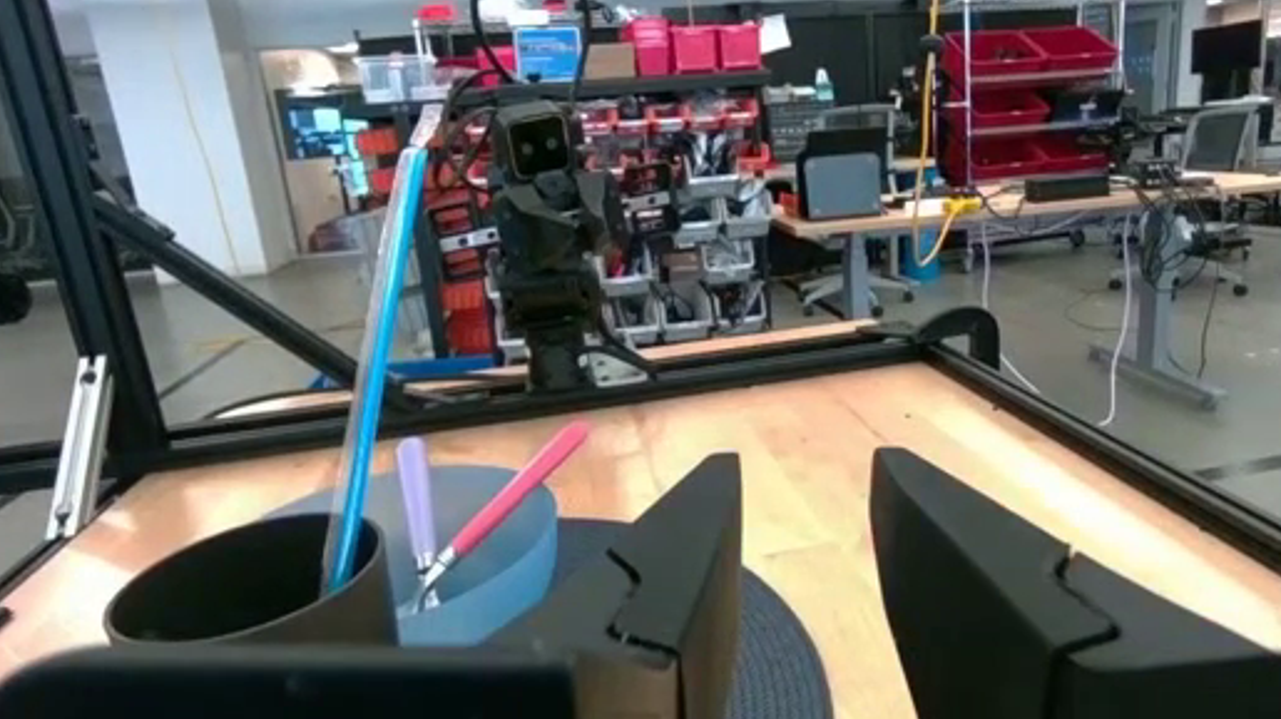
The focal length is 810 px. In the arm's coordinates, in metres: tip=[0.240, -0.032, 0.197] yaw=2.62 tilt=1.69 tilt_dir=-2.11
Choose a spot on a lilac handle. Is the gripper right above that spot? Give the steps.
Lilac handle: pixel (416, 501)
Where the gripper would land: below the image
Error right in the image ≈ -0.195 m
Error up in the image ≈ 0.313 m
Image right, in the arm's axes = (cos(yaw), sin(yaw)) = (cos(2.62), sin(2.62)) = (-0.867, 0.498)
Image up, in the arm's axes = (-sin(yaw), cos(yaw)) = (-0.498, -0.867)
Move = error right × image right + error up × image up = -0.195 × (-0.867, 0.498) + 0.313 × (-0.498, -0.867) = (0.013, -0.368) m
New position = tip + move = (0.240, -0.032) + (0.013, -0.368) = (0.253, -0.400) m
Distance to move = √(0.013² + (-0.368)²) = 0.368 m
Lined up (within 0.02 m)? 0.368 ≥ 0.02, so no
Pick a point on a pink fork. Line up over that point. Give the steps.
Pink fork: pixel (503, 496)
Where the gripper would land: below the image
Error right in the image ≈ -0.142 m
Error up in the image ≈ 0.300 m
Image right, in the arm's axes = (cos(yaw), sin(yaw)) = (cos(2.62), sin(2.62)) = (-0.867, 0.498)
Image up, in the arm's axes = (-sin(yaw), cos(yaw)) = (-0.498, -0.867)
Move = error right × image right + error up × image up = -0.142 × (-0.867, 0.498) + 0.300 × (-0.498, -0.867) = (-0.026, -0.331) m
New position = tip + move = (0.240, -0.032) + (-0.026, -0.331) = (0.214, -0.363) m
Distance to move = √((-0.026)² + (-0.331)²) = 0.332 m
Lined up before moving (within 0.02 m)? 0.332 ≥ 0.02, so no
